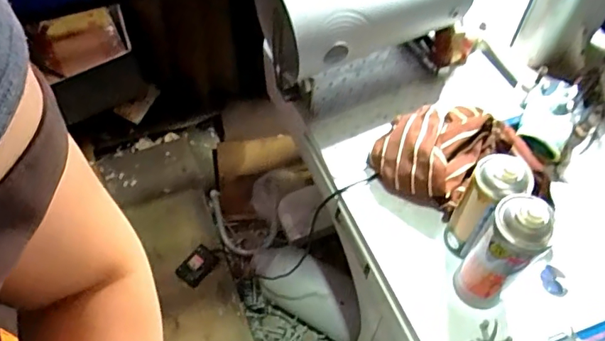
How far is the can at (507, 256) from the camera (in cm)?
58.6
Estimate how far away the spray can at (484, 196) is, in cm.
62.9
